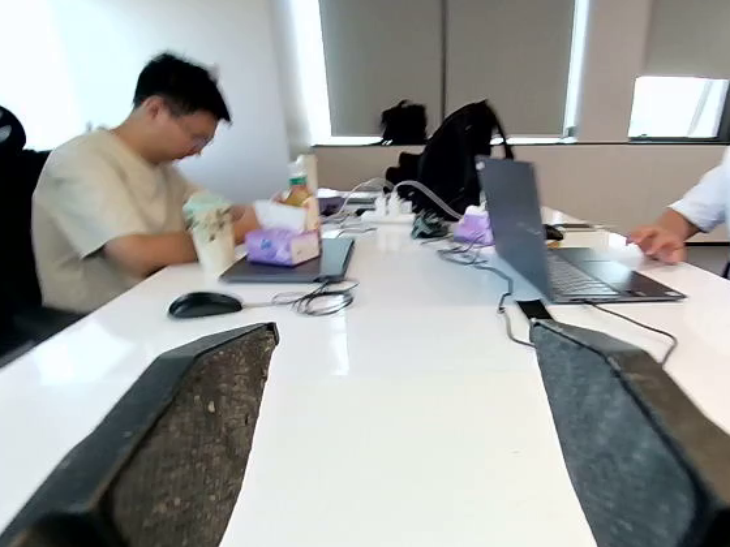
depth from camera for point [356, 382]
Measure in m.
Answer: 0.427 m, roughly.
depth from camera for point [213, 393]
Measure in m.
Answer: 0.071 m, roughly.
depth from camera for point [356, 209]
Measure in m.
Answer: 1.247 m, roughly.
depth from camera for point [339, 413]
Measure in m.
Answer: 0.378 m, roughly.
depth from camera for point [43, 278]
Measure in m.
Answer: 0.964 m, roughly.
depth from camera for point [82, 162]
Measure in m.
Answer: 0.883 m, roughly.
